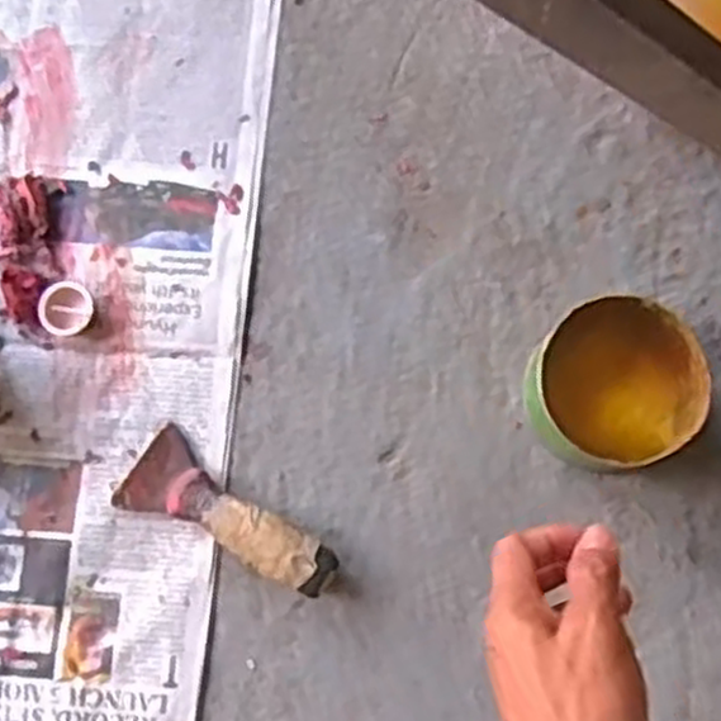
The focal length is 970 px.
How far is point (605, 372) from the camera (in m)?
0.571
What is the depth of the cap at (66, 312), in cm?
62.0
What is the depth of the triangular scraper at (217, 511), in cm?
59.2
